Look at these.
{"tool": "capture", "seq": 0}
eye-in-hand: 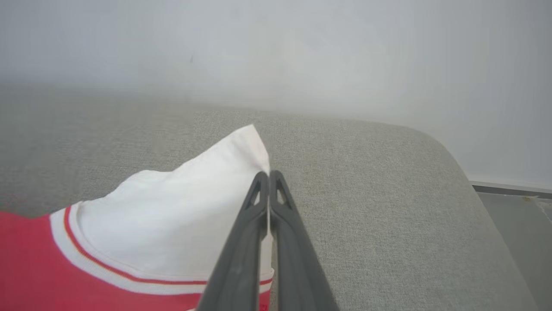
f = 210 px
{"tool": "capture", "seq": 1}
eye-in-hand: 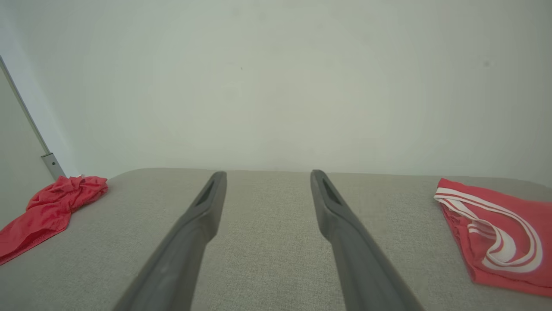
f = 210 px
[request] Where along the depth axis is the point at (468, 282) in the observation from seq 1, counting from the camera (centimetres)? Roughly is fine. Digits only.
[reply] 21
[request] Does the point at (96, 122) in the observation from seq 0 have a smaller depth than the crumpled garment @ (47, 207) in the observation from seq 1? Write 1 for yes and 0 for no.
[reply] 1
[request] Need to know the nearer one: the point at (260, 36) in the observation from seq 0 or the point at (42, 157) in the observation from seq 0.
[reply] point at (42, 157) in the observation from seq 0
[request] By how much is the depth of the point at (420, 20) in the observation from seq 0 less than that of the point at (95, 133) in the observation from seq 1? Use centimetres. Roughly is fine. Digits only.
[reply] 51
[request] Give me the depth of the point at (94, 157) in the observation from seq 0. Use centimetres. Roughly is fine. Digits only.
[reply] 25
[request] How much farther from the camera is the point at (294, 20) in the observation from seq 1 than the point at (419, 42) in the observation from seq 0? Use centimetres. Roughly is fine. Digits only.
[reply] 13
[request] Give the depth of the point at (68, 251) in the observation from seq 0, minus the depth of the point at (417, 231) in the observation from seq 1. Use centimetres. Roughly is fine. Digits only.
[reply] -10
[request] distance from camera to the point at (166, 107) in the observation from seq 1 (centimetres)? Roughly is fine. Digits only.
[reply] 69
